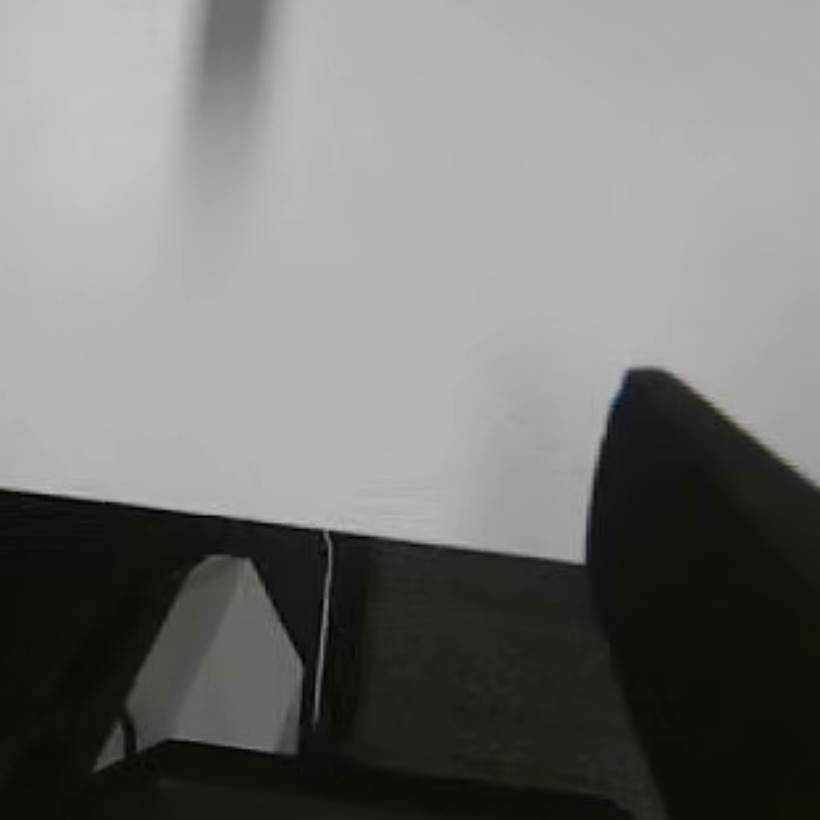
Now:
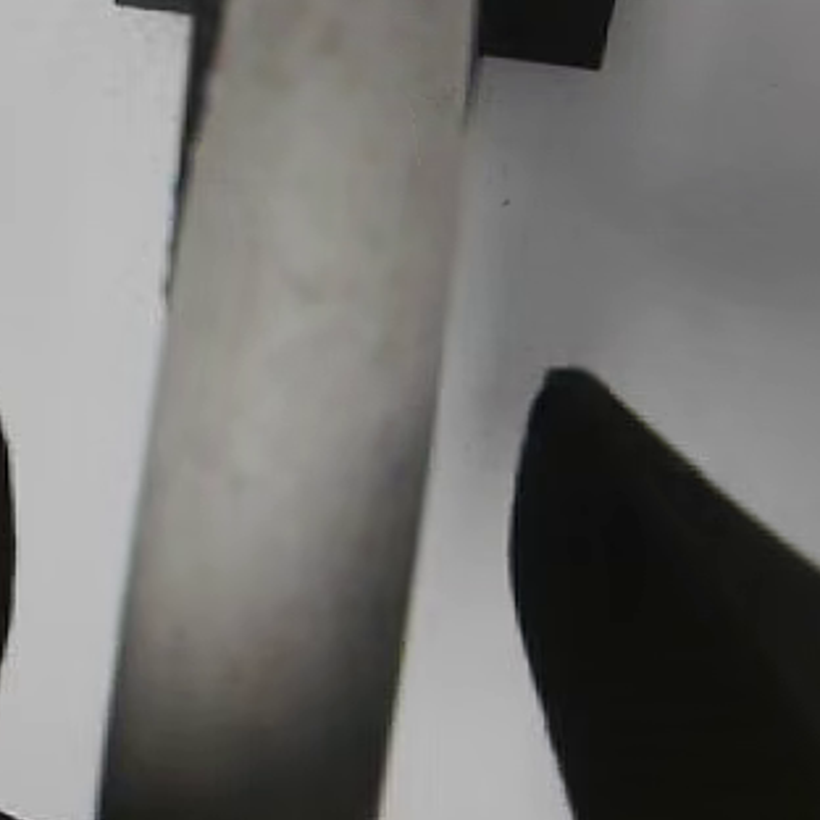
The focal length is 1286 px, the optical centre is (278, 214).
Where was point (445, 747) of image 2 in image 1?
[195, 349]
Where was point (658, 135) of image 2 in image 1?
out of view
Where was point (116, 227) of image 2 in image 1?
out of view
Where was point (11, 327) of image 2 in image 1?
out of view
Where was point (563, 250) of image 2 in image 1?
out of view
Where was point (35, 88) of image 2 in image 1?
out of view
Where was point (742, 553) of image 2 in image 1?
on the gripper
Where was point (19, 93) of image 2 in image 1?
out of view
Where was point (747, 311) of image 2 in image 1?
out of view
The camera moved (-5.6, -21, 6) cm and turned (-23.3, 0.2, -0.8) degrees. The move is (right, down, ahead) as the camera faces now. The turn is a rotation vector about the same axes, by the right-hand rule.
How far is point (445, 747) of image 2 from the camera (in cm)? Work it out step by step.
In image 1: (195, 349)
Lens distortion: small
With the camera's turn undone = (195, 349) rotated by (23.3, -0.2, 0.8) degrees = (189, -188)
Parallax in y = -188 − 747 = -935 px
Pixels from centre = -188 − 214 = -402 px
Depth = (focal length × move down − pixels from centre × move ahead) ÷ parallax = (1286 × (-21) − (-402) × 6) ÷ (-935) = (-27006 − (-2412)) ÷ (-935) = -24594 ÷ (-935) = 26.3 cm
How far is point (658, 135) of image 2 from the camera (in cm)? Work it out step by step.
In image 1: out of view, so can't triangulate
Estimated depth ≈ 21.1 cm
